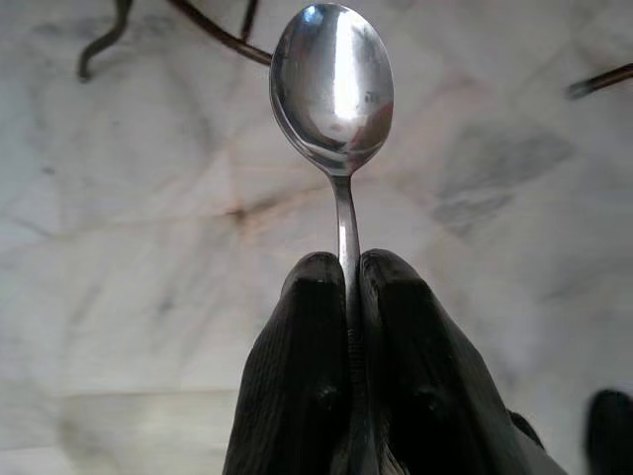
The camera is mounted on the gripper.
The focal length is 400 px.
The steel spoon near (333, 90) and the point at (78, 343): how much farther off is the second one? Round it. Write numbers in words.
seventy centimetres
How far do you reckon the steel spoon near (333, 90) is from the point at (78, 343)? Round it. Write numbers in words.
ninety centimetres
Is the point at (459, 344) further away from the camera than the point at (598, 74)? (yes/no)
no
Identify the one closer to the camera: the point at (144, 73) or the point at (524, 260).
the point at (524, 260)
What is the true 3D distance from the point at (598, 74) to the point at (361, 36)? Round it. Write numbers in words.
ninety centimetres
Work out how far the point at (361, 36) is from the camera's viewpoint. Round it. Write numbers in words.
twelve centimetres
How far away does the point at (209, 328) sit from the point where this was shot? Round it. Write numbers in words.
seventy-seven centimetres
